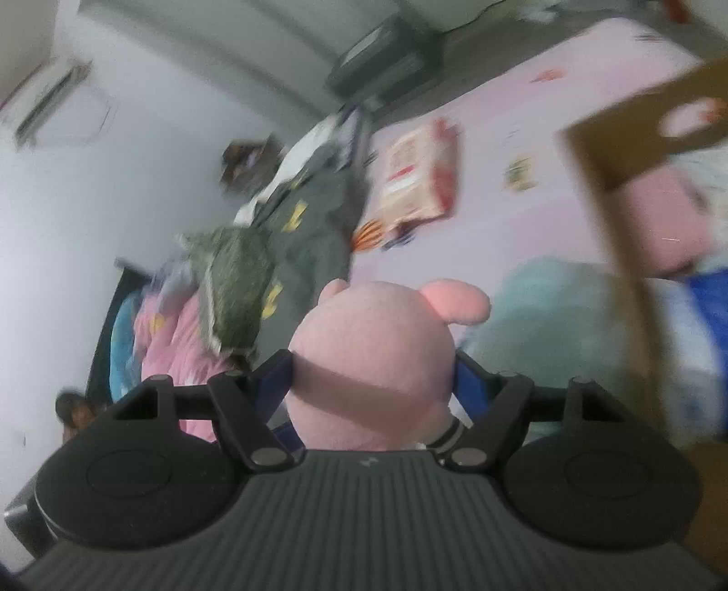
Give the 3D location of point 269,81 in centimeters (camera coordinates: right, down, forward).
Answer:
(-86.9, -164.4, 240.8)

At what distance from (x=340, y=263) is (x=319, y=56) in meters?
2.315

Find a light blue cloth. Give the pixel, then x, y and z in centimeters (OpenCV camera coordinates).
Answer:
(555,318), at (12.3, 2.7, 20.5)

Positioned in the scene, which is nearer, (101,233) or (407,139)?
(407,139)

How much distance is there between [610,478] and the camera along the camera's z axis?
0.043 meters

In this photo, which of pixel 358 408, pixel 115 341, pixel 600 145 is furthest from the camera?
pixel 115 341

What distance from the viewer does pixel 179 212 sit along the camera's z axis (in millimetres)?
2421

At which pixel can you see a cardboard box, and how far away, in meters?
(605, 181), 0.264 meters

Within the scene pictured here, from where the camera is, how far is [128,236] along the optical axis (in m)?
2.080

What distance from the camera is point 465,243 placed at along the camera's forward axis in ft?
1.433

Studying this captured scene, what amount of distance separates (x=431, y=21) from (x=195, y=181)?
2.247m

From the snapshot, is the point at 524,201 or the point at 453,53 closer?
the point at 524,201

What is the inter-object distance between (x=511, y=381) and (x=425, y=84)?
1.943m

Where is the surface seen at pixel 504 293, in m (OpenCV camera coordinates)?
(0.103, 0.012, 0.254)

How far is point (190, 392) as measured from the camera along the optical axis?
7.8 centimetres

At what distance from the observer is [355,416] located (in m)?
0.111

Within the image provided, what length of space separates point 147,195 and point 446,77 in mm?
2336

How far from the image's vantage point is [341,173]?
2.059 feet

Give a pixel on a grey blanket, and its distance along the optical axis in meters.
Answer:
[310,222], 0.623 meters

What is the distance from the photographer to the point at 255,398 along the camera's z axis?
91mm

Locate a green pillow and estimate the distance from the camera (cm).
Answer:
(237, 282), 71.4 cm
